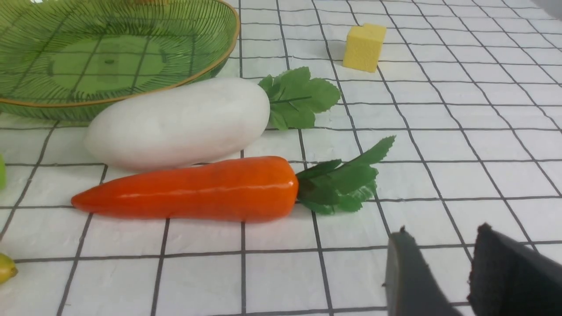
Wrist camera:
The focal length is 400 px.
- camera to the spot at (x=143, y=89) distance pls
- about 36.9 centimetres
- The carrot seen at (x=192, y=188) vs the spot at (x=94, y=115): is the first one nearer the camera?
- yes
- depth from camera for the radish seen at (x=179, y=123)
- about 27.0 centimetres
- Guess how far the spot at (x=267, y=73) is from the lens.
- about 41.1 centimetres
